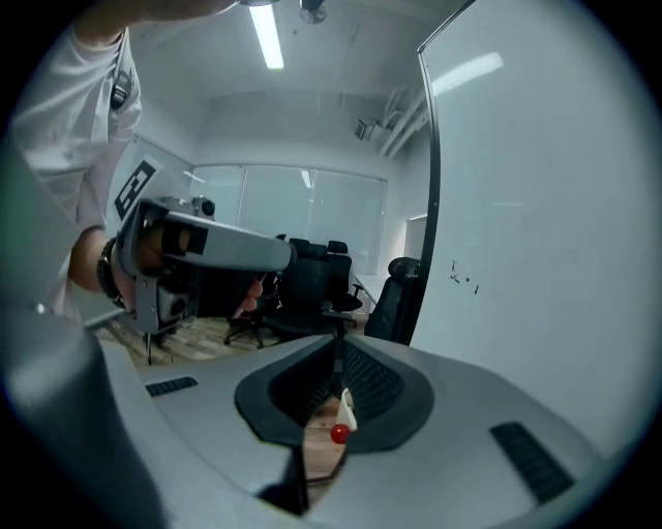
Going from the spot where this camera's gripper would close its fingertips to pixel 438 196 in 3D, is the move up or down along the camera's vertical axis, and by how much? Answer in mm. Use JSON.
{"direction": "up", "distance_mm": 148}

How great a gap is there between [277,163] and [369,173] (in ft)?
4.664

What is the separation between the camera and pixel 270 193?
2162mm

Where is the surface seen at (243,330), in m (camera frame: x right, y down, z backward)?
(-1.016, 0.781, -1.531)

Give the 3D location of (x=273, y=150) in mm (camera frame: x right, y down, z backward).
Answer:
(-944, -1729, -2059)

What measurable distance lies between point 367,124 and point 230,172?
2.243 meters

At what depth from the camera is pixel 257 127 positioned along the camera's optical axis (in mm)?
1955

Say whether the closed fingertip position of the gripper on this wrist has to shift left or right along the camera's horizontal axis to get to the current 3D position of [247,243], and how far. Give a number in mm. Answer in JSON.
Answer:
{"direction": "left", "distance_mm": 54}

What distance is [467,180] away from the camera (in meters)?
0.150

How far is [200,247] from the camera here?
3.31 inches

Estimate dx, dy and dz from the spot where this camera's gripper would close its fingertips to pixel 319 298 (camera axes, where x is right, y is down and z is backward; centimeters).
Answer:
(-14.7, 33.4, -147.8)

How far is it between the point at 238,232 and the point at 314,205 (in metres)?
2.285

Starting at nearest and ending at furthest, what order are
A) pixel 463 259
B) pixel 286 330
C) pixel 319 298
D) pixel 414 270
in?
pixel 463 259, pixel 414 270, pixel 286 330, pixel 319 298

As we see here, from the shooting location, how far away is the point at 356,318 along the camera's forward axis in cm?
236.2

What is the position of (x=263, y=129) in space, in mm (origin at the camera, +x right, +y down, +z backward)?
(-1152, -2139, -1974)

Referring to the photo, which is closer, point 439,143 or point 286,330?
point 439,143

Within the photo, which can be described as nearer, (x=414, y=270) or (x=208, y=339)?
(x=414, y=270)

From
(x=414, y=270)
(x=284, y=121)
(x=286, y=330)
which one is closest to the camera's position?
(x=414, y=270)

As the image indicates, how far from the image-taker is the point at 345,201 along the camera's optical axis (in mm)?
2242

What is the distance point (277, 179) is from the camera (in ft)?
7.016

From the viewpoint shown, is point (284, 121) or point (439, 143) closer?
point (439, 143)

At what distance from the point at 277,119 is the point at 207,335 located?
10.595 feet

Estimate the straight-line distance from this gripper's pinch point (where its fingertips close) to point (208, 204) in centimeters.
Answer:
18.1

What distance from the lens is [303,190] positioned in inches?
86.08

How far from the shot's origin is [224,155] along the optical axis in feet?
6.576

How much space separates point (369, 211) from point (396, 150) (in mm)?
1000

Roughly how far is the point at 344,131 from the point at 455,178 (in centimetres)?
272.4
